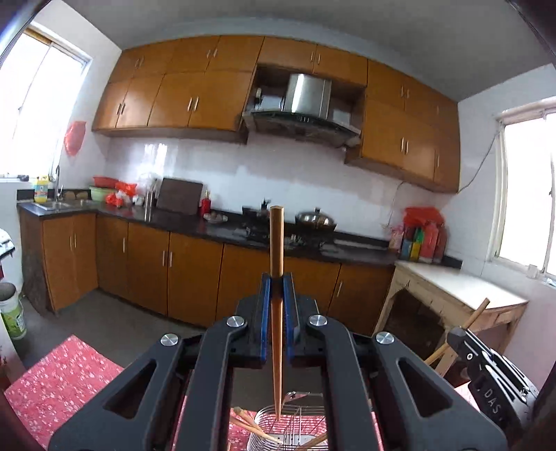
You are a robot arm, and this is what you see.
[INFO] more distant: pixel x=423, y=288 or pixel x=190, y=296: Pixel x=190, y=296.
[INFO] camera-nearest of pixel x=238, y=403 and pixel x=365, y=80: Pixel x=238, y=403.
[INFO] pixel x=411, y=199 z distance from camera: 1.88 metres.
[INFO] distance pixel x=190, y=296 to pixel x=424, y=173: 2.08 metres.
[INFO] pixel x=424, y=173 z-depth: 1.48 metres.
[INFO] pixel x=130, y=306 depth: 1.37 metres.
